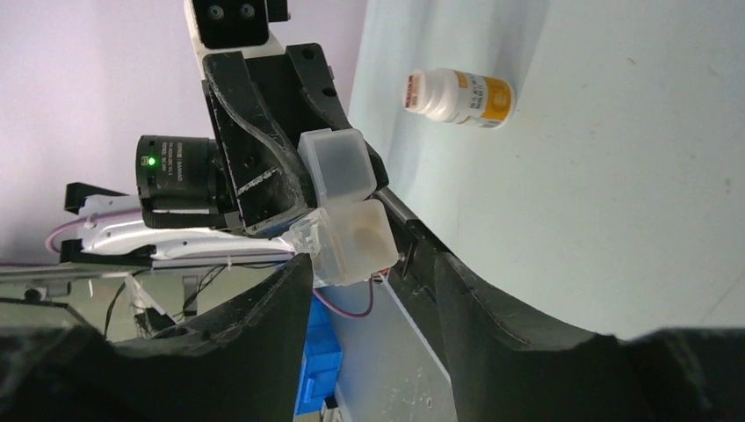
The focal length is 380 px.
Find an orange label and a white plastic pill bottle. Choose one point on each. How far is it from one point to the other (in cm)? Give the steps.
Orange label: pixel (500, 97), depth ≈ 36.6 cm
White plastic pill bottle: pixel (456, 97), depth ≈ 34.5 cm
Difference across the image ≈ 4.8 cm
Depth difference = 36.6 - 34.5 = 2.1 cm
Straight-line distance = sqrt(difference across the image^2 + depth difference^2) = sqrt(4.8^2 + 2.1^2) = 5.2 cm
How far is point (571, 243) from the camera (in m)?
0.320
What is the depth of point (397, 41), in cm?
59.7
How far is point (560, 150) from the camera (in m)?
0.329
